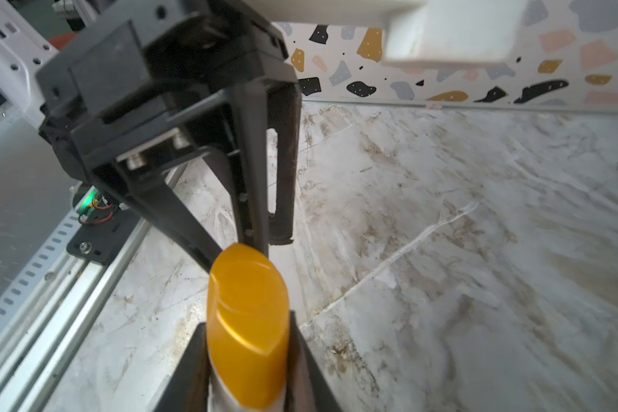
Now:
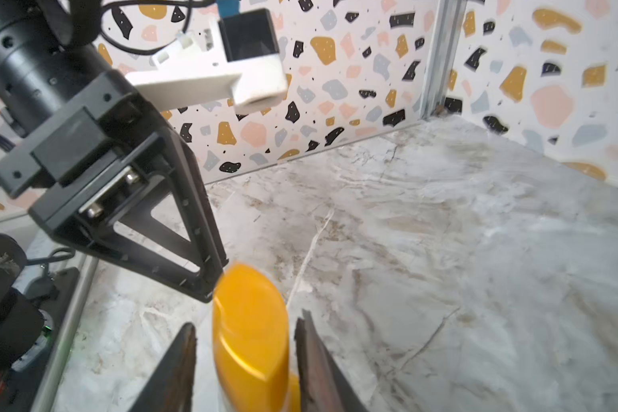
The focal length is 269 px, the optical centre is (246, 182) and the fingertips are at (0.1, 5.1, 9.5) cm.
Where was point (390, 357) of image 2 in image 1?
out of view
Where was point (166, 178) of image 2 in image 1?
[224, 156]
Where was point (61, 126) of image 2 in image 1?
[100, 42]
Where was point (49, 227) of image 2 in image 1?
[85, 166]
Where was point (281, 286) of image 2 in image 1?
[358, 262]
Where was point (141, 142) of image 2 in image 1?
[198, 102]
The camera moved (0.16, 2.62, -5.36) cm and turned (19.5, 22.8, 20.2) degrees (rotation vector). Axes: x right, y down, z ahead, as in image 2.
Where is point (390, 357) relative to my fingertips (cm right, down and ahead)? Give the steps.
In image 1: out of view, so can't triangulate
Estimated depth ~ 24.5 cm
Right of the camera ~ 13.1 cm
Down from the camera ~ 14.9 cm
From the fingertips = (right, down, depth) - fingertips = (13.1, 14.9, 24.5) - (0.1, 5.1, 9.5) = (13.0, 9.8, 15.0) cm
Between the fingers? no
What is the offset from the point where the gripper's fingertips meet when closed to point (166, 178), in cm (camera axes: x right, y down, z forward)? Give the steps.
In image 1: (224, 156)
Lens distortion: small
With the camera's turn undone = (224, 156) rotated by (-19.5, -22.8, -20.2) degrees = (113, 283)
Disparity in y = 283 - 178 = 105 px
Pixels from centre = 283 - 182 = 101 px
Depth = (focal length * move down - pixels from centre * move ahead) / disparity = (269 * 2.62 - 101 * (-5.36)) / 105 = (704.78 - (-541.36)) / 105 = 1246.14 / 105 = 11.9 cm
Right of the camera = (x - centre x) * depth / focal length = (166 - 246) * 11.9 / 269 = -3.5 cm
Down from the camera = (y - centre y) * depth / focal length = (178 - 182) * 11.9 / 269 = -0.2 cm
From the fingertips = (right, down, depth) - fingertips = (-3.5, -0.2, 11.9) - (0.1, 5.1, 9.5) = (-3.6, -5.3, 2.4) cm
Between the fingers? no
